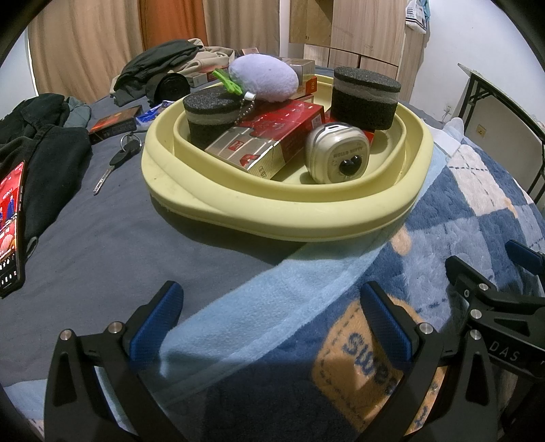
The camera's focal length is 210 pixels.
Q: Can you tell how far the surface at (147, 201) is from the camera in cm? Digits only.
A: 12.8
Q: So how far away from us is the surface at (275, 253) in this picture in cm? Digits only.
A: 10.3
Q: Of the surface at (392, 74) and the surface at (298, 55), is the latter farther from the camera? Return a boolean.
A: true
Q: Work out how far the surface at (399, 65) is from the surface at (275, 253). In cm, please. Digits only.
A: 163.1
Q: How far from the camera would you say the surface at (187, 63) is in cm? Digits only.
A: 24.9
